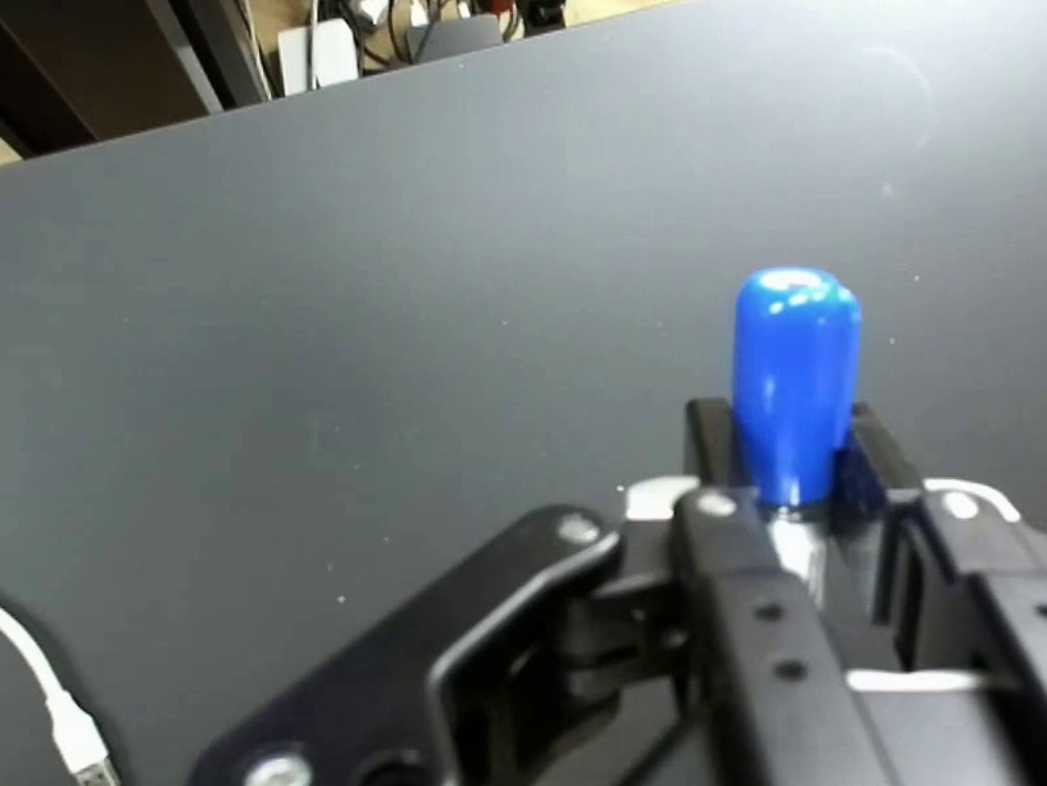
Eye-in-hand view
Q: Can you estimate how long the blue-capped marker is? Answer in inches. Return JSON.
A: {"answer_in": 1.5}
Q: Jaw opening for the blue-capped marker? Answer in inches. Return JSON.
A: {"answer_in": 0.8}
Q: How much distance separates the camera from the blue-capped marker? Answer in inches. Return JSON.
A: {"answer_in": 5.8}
